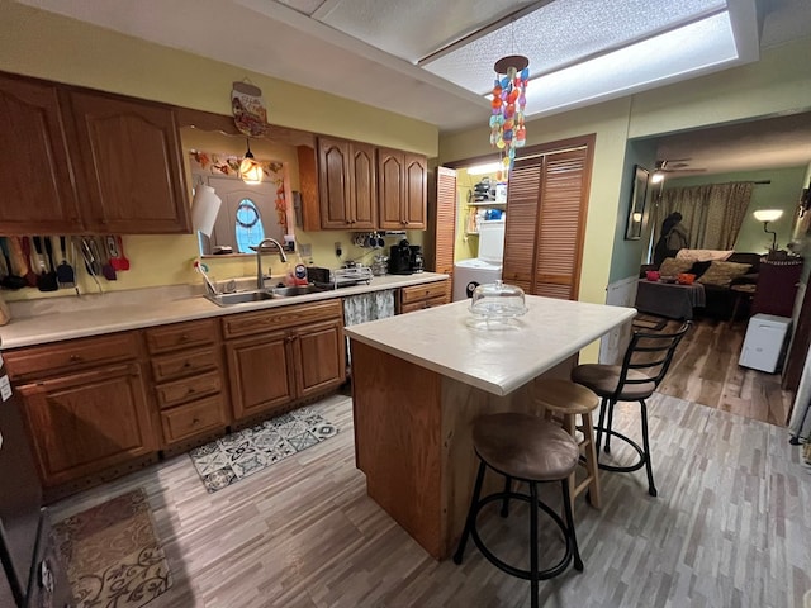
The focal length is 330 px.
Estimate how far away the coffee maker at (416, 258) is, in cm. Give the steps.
Opposite edges: (416, 244), (417, 272)
True size ≈ 31.2 cm
Size in the image = √((417 - 416)² + (272 - 244)²) = 28 px
Distance from the camera = focal length × true size / size in the image = 330 × 31.2 / 28 = 367.7 cm
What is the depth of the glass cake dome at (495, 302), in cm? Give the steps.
Opposite edges: (469, 309), (527, 309)
True size ≈ 32.8 cm
Size in the image = 527 - 469 = 58 px
Distance from the camera = focal length × true size / size in the image = 330 × 32.8 / 58 = 186.6 cm
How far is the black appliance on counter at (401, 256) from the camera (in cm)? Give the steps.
Opposite edges: (401, 239), (400, 274)
True size ≈ 38.1 cm
Size in the image = √((401 - 400)² + (274 - 239)²) = 35 px
Distance from the camera = focal length × true size / size in the image = 330 × 38.1 / 35 = 359.2 cm
